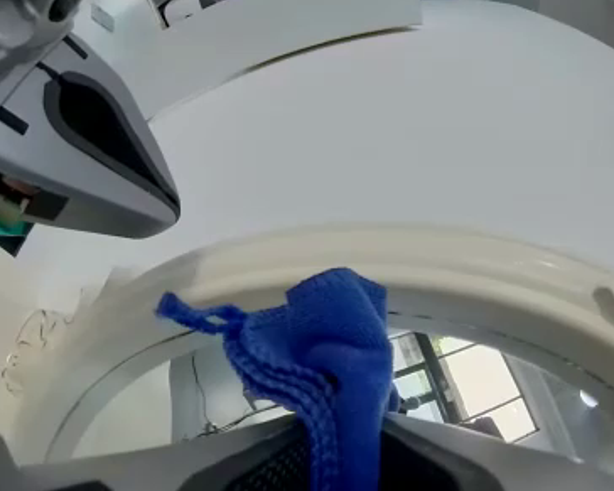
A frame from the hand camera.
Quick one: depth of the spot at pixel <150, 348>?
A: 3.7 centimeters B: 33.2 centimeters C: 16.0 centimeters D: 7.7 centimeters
C: 16.0 centimeters
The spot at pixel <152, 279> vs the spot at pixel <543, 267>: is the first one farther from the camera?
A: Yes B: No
A: Yes
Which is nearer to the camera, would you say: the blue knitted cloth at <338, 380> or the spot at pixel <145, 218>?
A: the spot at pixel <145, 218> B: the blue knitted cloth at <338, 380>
B: the blue knitted cloth at <338, 380>
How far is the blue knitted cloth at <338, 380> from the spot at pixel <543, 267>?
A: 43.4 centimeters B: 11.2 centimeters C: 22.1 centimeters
B: 11.2 centimeters
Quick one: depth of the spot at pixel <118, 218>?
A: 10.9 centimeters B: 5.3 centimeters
A: 10.9 centimeters
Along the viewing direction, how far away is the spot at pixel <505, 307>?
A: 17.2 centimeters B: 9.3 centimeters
B: 9.3 centimeters
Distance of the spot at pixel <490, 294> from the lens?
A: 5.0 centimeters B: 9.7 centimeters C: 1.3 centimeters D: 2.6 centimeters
B: 9.7 centimeters
